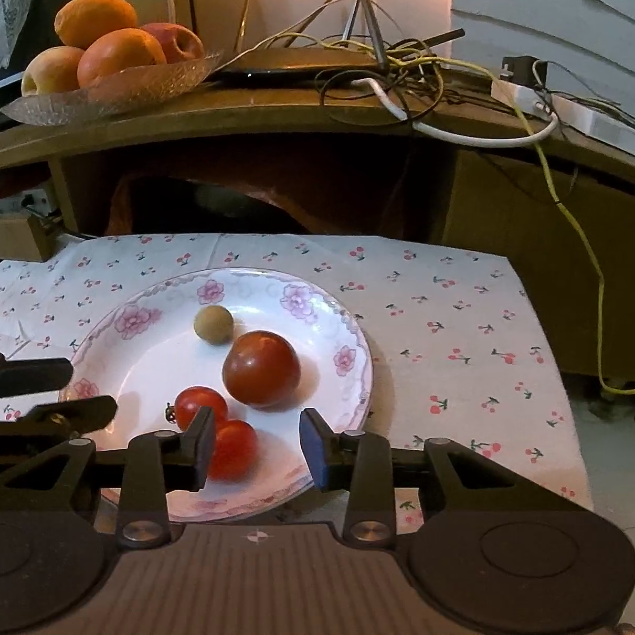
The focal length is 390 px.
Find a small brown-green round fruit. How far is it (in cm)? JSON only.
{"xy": [213, 324], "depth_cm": 25.2}
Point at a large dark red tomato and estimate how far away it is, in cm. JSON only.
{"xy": [261, 369], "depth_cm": 20.4}
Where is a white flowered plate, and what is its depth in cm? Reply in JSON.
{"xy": [131, 368], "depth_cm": 25.2}
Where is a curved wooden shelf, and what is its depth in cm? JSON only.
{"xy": [257, 121], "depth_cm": 29.1}
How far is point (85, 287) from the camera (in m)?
0.344
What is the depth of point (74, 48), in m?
0.292
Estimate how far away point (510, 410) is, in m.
0.202
